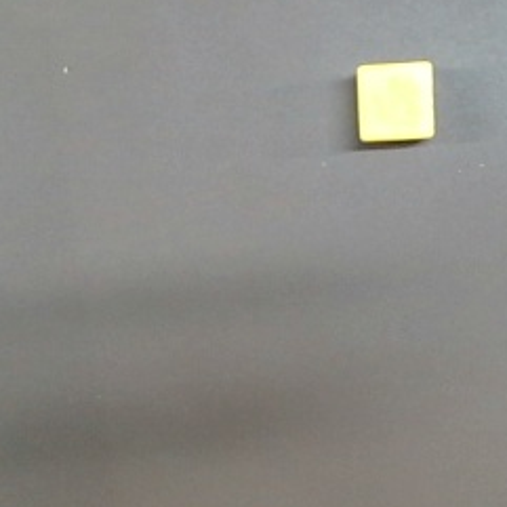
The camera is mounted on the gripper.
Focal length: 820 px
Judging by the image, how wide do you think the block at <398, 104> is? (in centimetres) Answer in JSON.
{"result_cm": 5.7}
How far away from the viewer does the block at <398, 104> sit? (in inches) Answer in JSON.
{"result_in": 22.2}
